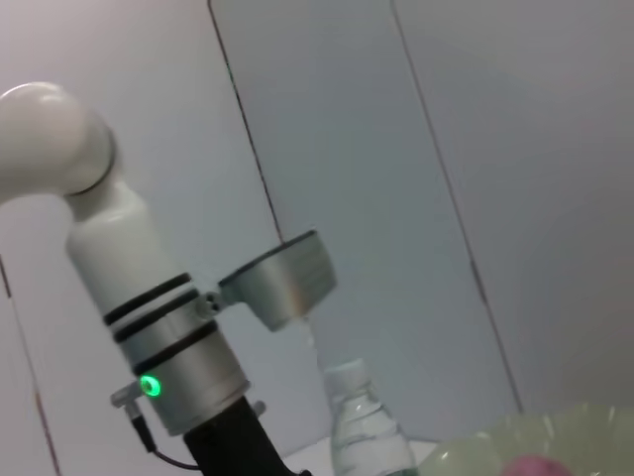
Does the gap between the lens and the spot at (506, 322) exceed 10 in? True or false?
true
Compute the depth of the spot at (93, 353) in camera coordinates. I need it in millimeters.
838 mm
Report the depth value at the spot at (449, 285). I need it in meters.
0.697 m
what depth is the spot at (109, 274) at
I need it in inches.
15.2 in
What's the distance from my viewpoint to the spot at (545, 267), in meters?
0.582 m
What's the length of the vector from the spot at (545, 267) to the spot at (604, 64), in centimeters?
19.2 cm
